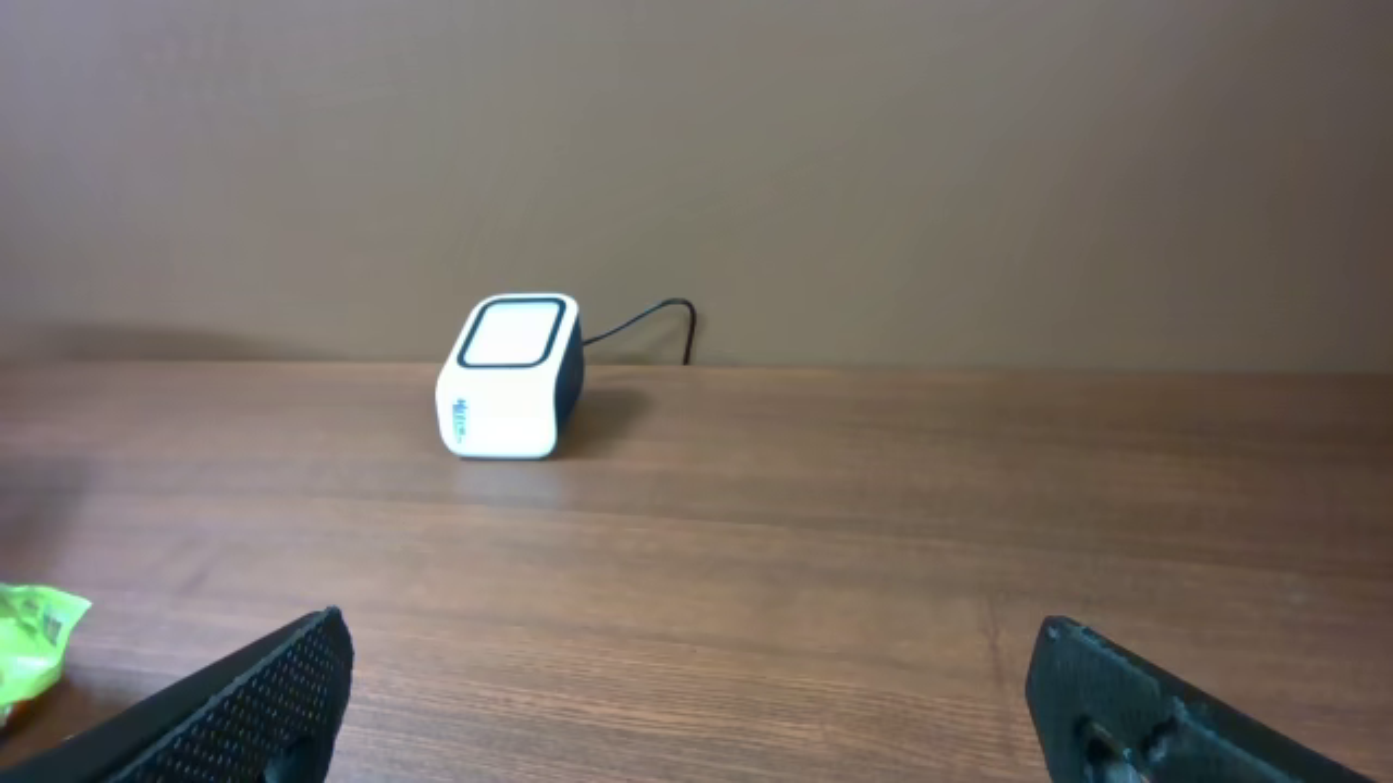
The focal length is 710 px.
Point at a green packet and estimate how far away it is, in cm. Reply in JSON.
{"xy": [40, 610], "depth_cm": 31.8}
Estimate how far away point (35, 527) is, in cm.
47.0
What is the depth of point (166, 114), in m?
0.629
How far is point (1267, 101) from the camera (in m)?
0.477
